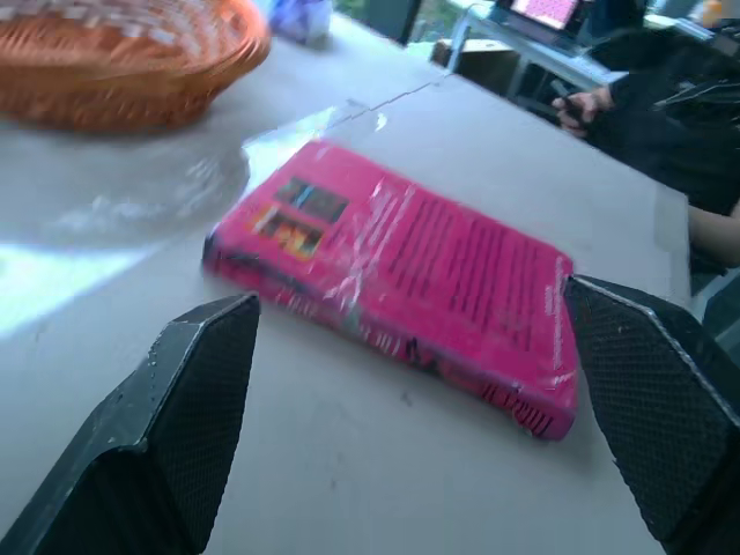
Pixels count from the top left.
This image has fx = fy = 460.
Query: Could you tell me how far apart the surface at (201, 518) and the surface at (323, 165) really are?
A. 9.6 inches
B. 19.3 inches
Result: A.
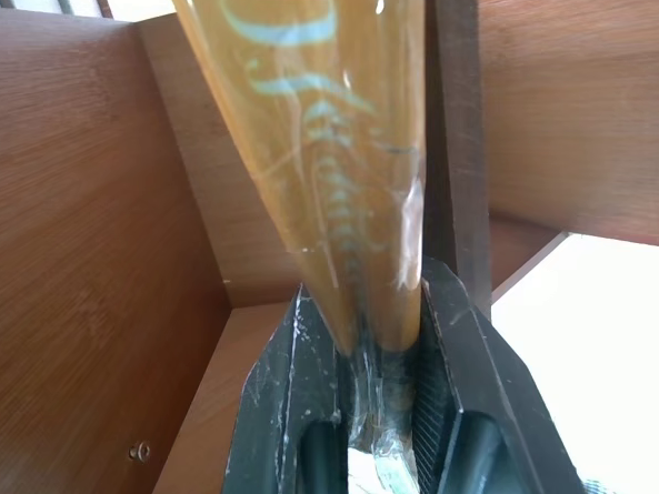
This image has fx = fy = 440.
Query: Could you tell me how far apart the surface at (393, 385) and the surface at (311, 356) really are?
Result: 0.7 inches
